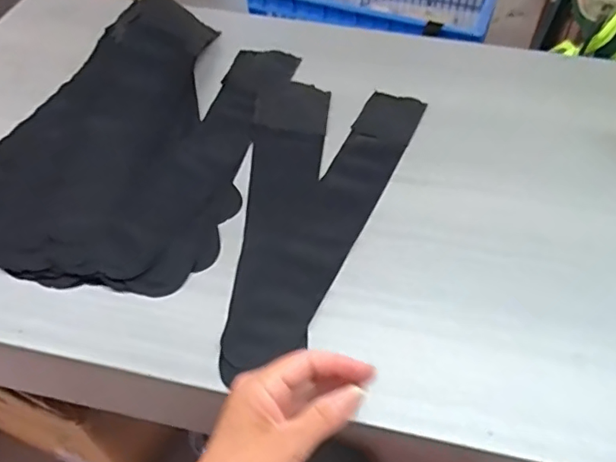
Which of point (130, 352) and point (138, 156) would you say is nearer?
point (130, 352)

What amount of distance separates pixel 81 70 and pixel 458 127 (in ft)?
1.596

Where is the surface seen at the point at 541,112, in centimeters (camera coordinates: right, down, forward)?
(28.6, -14.5, 68.2)

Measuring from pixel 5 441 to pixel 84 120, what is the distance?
1.862 feet

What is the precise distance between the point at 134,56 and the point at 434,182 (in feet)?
1.347

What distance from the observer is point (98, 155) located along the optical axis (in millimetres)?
590

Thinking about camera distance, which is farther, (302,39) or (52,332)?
(302,39)

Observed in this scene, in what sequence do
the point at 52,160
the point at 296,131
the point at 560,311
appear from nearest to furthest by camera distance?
the point at 560,311, the point at 52,160, the point at 296,131

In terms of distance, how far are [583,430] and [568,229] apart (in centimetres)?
21.1

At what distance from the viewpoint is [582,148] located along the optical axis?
64.6 centimetres

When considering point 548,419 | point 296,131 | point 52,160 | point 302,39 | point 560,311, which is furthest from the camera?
point 302,39

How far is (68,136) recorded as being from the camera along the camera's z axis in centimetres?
62.0

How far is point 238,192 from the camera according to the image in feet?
2.045

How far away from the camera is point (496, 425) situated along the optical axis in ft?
1.511

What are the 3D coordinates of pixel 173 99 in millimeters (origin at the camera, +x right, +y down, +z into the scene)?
(-167, -164, 690)

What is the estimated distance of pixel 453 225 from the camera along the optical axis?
1.944 feet

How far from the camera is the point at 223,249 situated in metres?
0.570

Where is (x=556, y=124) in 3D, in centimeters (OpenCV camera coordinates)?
(29.9, -12.9, 67.0)

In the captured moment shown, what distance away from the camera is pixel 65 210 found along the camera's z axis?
0.553 metres

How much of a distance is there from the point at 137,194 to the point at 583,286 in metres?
0.456

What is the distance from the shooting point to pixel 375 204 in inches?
24.10

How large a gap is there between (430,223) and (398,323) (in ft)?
0.418

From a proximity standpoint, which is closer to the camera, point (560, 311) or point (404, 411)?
point (404, 411)
